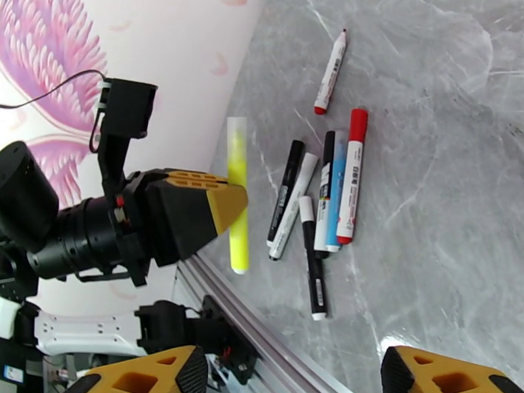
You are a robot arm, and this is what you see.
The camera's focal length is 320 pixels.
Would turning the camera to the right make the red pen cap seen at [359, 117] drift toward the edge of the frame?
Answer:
no
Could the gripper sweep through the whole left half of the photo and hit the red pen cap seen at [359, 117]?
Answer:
no
